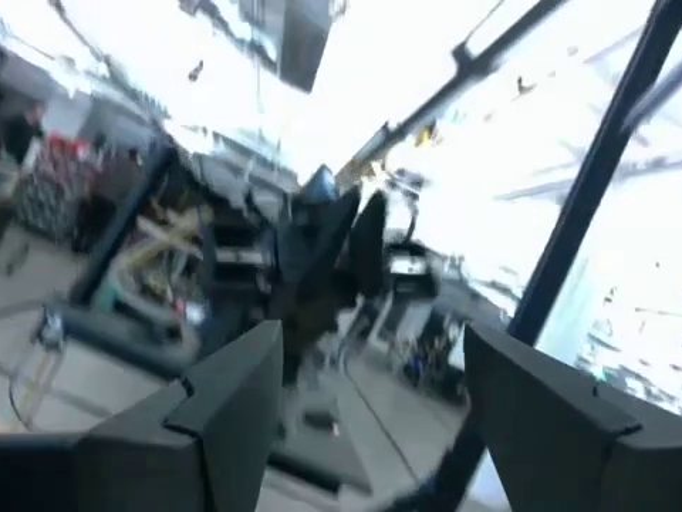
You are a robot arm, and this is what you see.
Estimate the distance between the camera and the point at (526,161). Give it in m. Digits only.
3.289
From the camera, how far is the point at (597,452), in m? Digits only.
0.061
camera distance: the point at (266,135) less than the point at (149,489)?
No.
